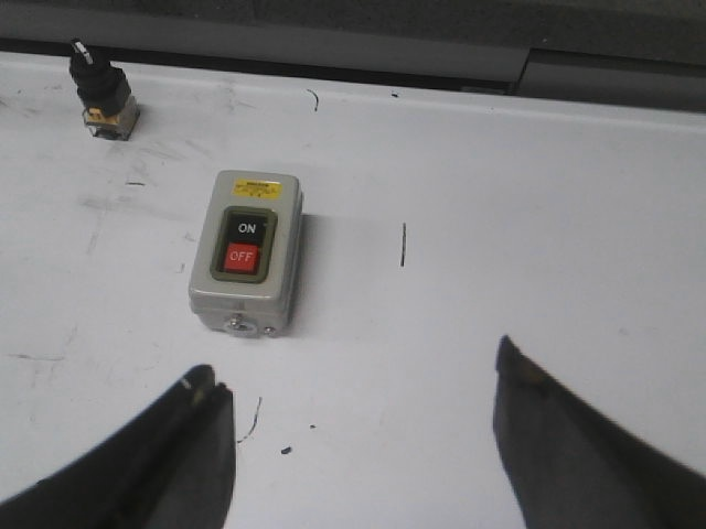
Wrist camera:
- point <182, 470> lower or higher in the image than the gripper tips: Lower
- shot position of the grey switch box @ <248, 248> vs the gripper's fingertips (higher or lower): Higher
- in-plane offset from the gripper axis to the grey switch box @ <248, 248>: Left: 6.5 cm and down: 4.1 cm
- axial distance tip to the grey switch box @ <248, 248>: 20.5 cm
